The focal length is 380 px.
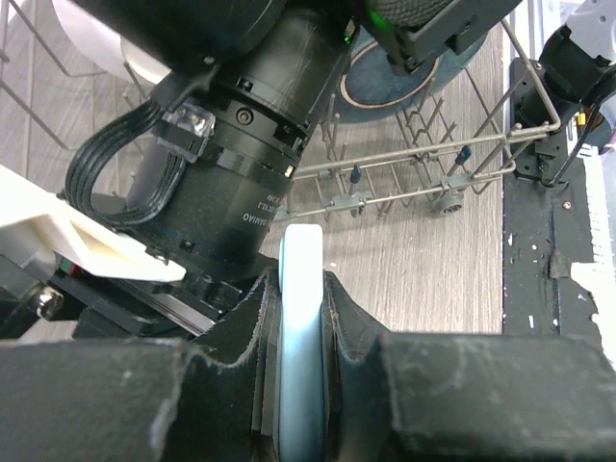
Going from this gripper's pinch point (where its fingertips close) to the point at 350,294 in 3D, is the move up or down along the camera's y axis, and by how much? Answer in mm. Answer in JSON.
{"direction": "down", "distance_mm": 47}

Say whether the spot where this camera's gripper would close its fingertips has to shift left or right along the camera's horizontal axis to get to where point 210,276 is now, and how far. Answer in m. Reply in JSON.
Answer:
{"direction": "left", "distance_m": 0.027}

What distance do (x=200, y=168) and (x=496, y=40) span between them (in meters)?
0.60

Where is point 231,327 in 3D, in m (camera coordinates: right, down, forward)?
(-0.018, 0.022, 0.089)

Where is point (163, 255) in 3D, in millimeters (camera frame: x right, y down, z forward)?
(-43, 7, 111)

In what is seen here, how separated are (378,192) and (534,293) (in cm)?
20.7

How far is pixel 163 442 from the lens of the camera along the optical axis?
29 millimetres

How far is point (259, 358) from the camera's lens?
0.218 ft

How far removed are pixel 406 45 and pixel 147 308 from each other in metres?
0.12

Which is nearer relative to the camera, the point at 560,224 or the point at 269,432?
the point at 269,432

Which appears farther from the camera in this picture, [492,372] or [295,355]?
[295,355]

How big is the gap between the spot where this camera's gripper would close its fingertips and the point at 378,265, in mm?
284

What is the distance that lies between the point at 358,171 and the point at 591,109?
0.34m

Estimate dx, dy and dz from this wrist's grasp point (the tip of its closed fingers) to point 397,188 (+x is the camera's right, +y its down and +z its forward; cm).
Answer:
(10.3, -6.9, 28.0)

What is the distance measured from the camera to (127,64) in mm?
358

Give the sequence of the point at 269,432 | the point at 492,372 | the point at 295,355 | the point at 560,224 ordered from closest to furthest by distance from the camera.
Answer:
the point at 492,372, the point at 269,432, the point at 295,355, the point at 560,224

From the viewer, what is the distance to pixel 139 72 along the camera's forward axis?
368 millimetres

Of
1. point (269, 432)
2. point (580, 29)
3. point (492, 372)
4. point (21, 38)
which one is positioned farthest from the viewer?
point (21, 38)

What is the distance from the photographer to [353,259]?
1.384 feet

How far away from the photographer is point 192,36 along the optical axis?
9.4 cm

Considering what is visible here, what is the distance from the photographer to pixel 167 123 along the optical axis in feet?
0.41

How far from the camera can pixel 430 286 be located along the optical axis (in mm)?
415

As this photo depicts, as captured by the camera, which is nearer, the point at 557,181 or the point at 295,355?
the point at 295,355

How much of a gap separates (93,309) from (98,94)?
47.4 centimetres

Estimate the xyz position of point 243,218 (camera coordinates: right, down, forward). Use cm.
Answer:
(-2.4, -0.5, 13.7)

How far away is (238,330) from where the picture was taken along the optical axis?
0.283 ft
